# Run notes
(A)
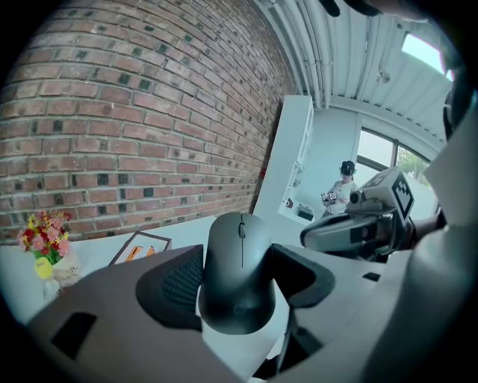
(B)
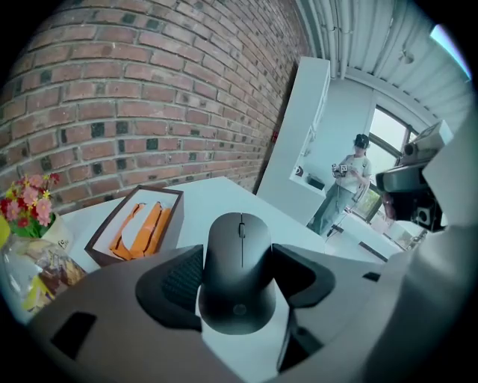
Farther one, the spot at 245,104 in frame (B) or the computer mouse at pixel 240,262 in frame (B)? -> spot at 245,104 in frame (B)
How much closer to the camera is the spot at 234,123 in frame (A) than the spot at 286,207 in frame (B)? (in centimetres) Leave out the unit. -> 41.5
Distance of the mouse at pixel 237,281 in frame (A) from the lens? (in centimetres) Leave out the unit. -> 6.8
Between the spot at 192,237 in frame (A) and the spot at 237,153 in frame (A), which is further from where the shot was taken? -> spot at 237,153 in frame (A)
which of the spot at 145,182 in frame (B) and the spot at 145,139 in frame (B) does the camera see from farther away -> spot at 145,182 in frame (B)
